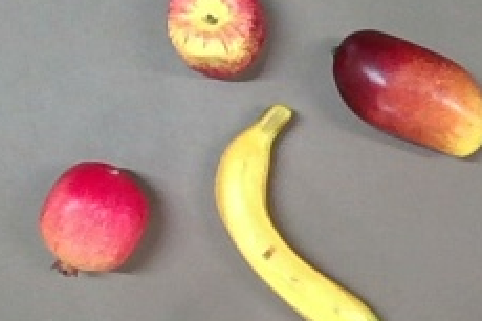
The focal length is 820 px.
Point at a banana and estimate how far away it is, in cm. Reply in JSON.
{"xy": [309, 292], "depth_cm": 59.8}
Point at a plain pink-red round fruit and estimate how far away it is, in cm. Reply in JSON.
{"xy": [95, 210], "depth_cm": 56.8}
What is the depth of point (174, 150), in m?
0.628
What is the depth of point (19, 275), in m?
0.643
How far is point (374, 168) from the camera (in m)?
0.621
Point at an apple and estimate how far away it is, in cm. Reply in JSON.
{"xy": [216, 11], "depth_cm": 55.3}
